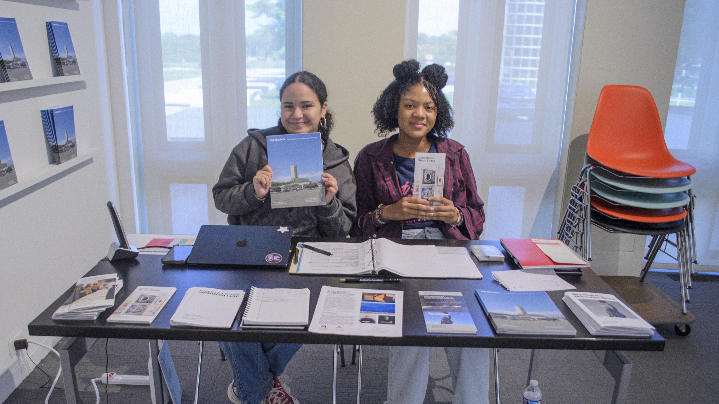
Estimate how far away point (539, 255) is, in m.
1.746
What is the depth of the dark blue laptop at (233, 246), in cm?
168.9
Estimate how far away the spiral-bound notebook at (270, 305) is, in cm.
135.4
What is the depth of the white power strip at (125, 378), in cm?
217.6
